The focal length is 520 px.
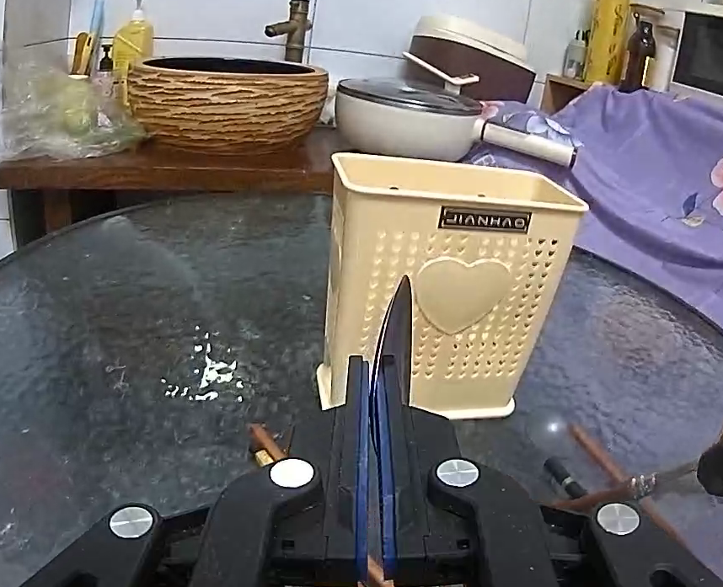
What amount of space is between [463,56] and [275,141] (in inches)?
18.34

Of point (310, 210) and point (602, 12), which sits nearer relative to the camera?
point (310, 210)

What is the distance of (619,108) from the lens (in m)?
1.066

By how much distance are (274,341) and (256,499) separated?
12.84 inches

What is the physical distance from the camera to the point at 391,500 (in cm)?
8.0

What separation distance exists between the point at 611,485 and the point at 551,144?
71.6cm

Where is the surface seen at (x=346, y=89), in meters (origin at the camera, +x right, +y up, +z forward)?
(-0.027, 0.363, 0.878)

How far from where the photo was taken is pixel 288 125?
849mm

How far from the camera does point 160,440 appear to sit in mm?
287

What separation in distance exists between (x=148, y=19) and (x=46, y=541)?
1.144 meters

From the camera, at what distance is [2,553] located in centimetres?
18.9

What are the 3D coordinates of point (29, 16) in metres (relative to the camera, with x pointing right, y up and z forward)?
(-0.614, 0.486, 0.705)

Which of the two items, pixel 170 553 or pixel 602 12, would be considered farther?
pixel 602 12

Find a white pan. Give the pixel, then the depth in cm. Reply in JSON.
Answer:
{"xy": [411, 114], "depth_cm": 83.5}

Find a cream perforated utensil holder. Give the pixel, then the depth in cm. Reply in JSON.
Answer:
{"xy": [449, 287], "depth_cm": 28.5}

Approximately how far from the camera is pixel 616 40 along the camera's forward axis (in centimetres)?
113.4

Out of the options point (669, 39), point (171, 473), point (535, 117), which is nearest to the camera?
point (171, 473)

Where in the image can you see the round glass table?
(49, 367)

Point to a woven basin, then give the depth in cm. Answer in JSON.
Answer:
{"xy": [230, 102], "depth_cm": 76.0}

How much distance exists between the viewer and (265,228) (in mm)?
596

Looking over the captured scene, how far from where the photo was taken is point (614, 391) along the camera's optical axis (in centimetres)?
38.6

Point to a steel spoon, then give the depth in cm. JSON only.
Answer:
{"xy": [396, 333], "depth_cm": 13.6}
